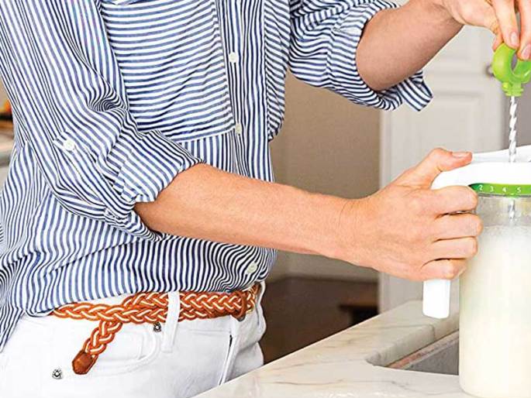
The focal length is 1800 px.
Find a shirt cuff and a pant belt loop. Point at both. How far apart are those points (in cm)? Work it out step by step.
Shirt cuff: at (144, 179), depth ≈ 163.5 cm
Pant belt loop: at (170, 321), depth ≈ 176.3 cm
Gap in the image plane ≈ 13.8 cm
Depth gap = 176.3 − 163.5 = 12.8 cm
Distance = √(gap in the image plane² + depth gap²) = √(13.8² + 12.8²) = 18.8 cm
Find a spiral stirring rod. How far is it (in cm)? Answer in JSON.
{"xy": [513, 148], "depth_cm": 156.6}
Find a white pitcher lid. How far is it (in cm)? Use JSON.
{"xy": [515, 173], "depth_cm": 154.8}
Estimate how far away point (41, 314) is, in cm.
174.7
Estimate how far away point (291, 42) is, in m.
2.014
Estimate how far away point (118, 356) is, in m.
1.732
